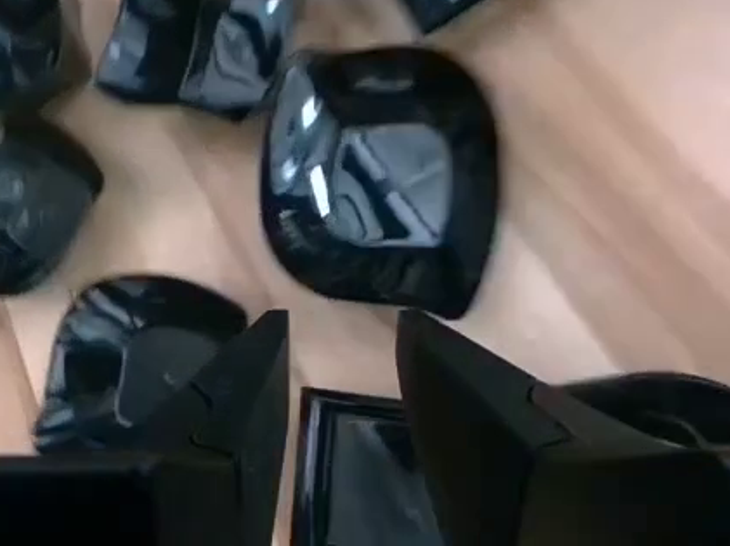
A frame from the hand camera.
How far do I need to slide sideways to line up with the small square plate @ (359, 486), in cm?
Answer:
Right 1.0 centimeters
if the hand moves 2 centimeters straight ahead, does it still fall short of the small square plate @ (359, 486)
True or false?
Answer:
True
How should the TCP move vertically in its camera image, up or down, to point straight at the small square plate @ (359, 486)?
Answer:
Down
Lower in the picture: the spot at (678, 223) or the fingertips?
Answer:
The fingertips
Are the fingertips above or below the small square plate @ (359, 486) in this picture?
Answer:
Above
